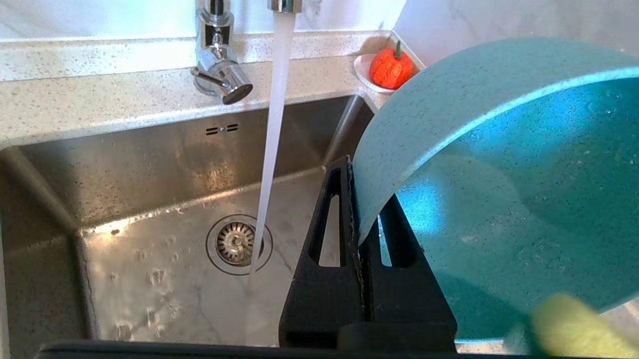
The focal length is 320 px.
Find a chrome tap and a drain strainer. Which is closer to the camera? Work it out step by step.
Chrome tap: at (220, 80), depth ≈ 41.3 cm
Drain strainer: at (231, 233), depth ≈ 60.5 cm
Depths: 41.3 < 60.5
Answer: chrome tap
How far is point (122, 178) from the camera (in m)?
0.487
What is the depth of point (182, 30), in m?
0.459
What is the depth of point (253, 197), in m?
0.659
